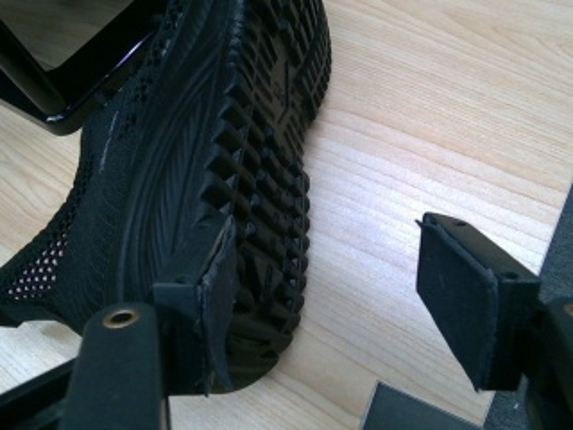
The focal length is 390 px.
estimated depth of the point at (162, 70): 14.5 cm
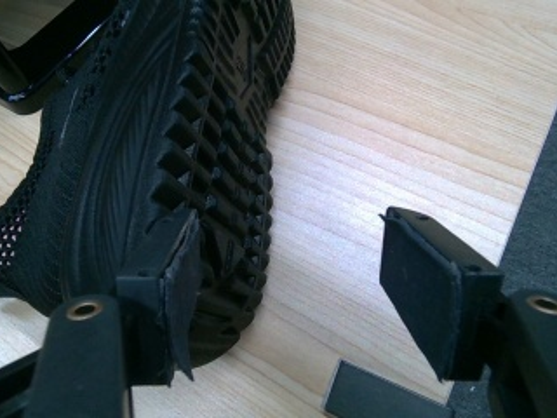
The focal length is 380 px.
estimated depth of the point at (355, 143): 20.7 cm
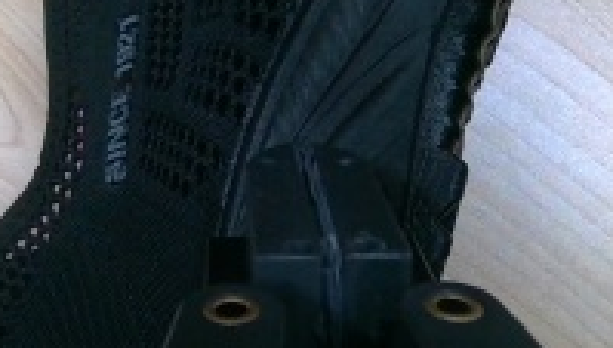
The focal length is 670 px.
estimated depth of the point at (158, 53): 13.4 cm
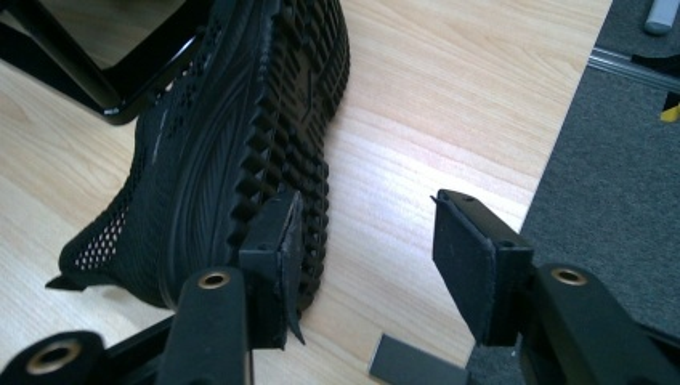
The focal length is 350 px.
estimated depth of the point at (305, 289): 17.3 cm
